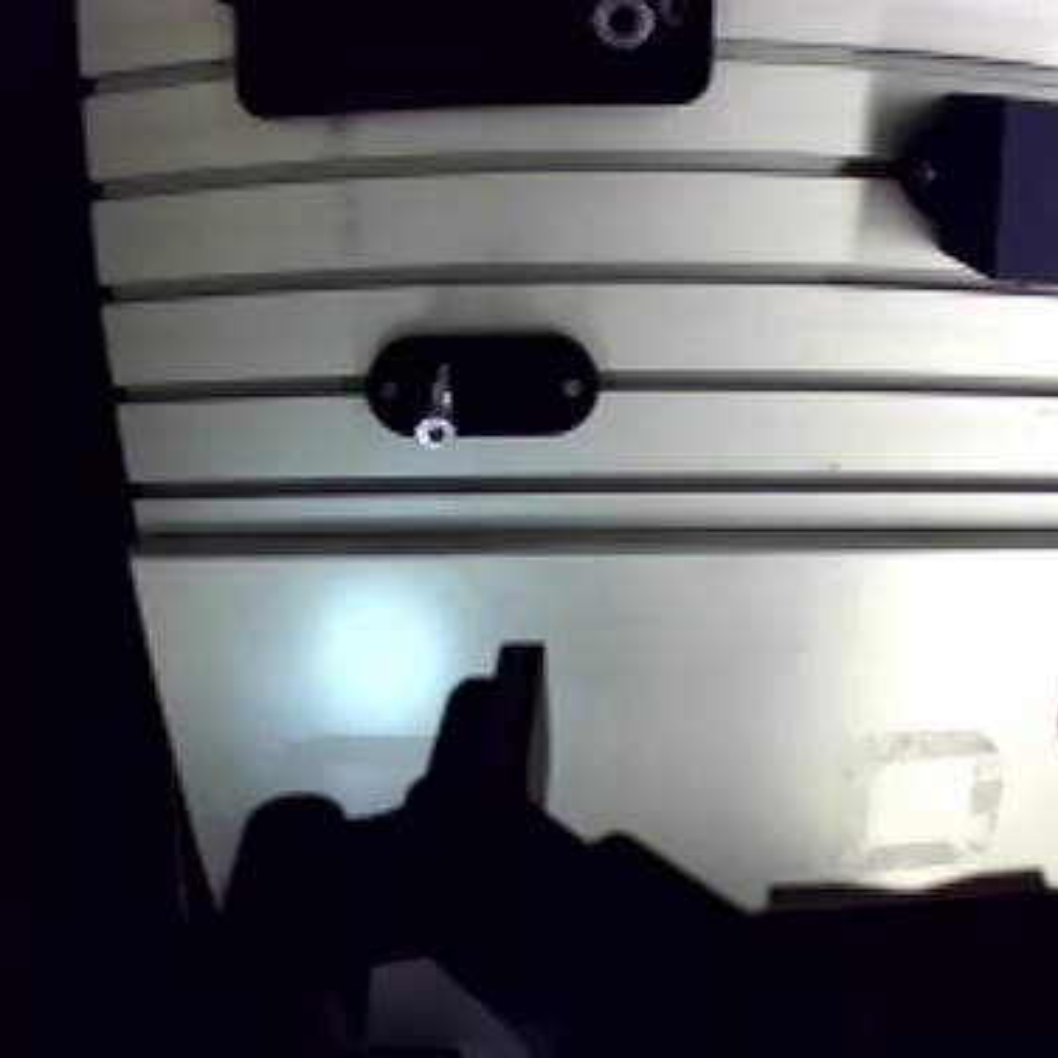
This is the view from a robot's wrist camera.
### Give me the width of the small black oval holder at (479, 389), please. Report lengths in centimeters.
4.6 centimeters

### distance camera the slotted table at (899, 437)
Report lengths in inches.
19.8 inches

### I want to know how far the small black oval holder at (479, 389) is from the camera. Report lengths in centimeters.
46.6 centimeters

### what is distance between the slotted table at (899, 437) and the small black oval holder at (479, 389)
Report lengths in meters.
0.198 meters

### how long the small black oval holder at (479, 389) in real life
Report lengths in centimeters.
10.6 centimeters

